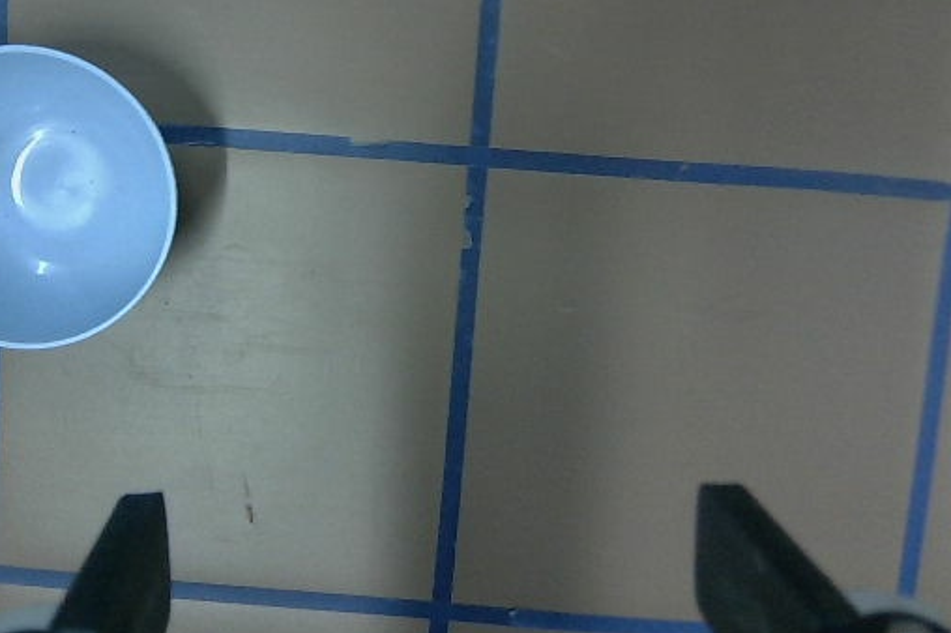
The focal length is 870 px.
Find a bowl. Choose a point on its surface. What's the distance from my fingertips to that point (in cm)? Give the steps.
Where the fingertips would meet: at (426, 507), depth ~ 16.0 cm
Bowl: at (23, 175), depth ~ 43.7 cm
Ahead = object depth - fingertip depth = 43.7 - 16.0 = 27.7 cm
Right of the fingertips ~ -18.1 cm
Down from the fingertips ~ -6.8 cm
Distance = sqrt(ahead**2 + right**2 + down**2) = sqrt(27.7**2 + (-18.1)**2 + (-6.8)**2) = 33.8 cm
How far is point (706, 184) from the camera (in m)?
0.433
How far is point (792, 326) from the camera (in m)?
0.439
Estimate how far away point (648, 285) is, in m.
0.438
